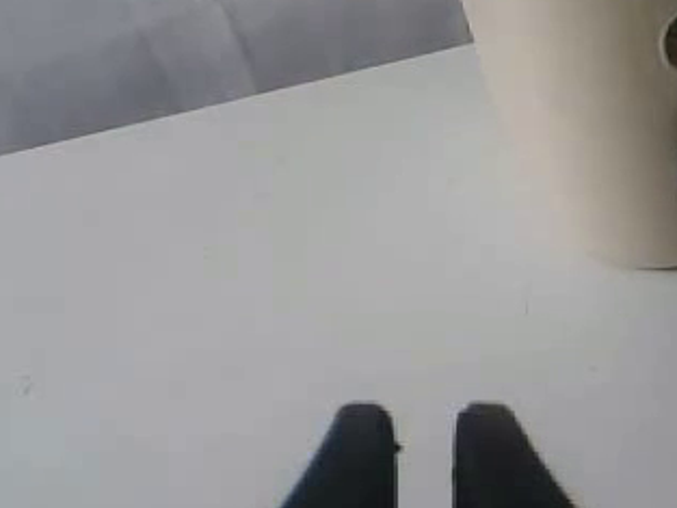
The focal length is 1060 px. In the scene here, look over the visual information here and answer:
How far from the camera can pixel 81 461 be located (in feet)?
1.47

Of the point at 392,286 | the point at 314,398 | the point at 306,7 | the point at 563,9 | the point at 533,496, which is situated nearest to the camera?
the point at 533,496

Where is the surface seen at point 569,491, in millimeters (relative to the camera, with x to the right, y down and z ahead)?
(20, 21, 94)

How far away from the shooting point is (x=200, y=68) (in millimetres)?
795

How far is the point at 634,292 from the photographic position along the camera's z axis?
43.8cm

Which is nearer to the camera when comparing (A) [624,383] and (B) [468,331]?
(A) [624,383]

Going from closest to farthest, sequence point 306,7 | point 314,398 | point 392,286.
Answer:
point 314,398, point 392,286, point 306,7

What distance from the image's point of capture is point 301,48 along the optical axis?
78.3cm

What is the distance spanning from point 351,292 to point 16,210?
298mm

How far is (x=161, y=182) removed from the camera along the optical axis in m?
0.68

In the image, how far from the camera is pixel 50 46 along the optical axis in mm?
791

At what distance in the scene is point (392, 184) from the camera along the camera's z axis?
58.5 cm

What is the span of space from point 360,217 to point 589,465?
23.1cm

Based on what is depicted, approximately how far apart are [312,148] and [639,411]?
32.9 cm

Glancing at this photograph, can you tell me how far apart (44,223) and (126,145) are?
10.4 centimetres

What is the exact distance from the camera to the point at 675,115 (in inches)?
15.53

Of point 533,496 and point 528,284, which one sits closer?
point 533,496

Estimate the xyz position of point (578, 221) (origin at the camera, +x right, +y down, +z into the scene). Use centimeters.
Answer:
(10.4, -1.4, 45.4)

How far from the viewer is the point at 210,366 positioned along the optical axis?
481mm

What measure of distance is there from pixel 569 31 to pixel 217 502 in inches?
8.53

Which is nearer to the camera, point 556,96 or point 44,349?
point 556,96

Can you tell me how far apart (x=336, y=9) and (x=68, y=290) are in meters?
0.30

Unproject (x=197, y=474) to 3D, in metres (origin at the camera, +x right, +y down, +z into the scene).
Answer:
(-0.054, 0.084, 0.421)
